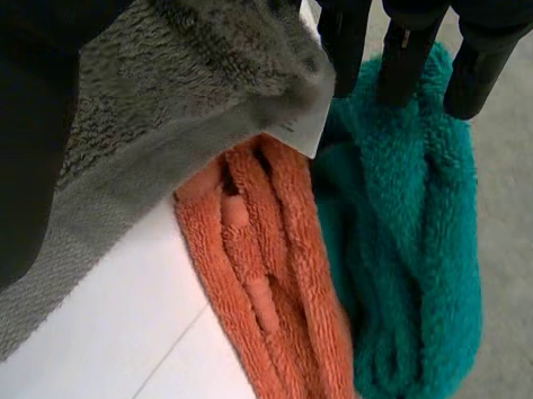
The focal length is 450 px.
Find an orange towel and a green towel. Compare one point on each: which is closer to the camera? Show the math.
Orange towel: pixel (245, 210), depth: about 21.8 cm
Green towel: pixel (392, 170), depth: about 17.0 cm
Compare the depths: 17.0 < 21.8
Closer: green towel
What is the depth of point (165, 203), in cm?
21.1
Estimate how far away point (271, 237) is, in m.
0.220
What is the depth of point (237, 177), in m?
0.215
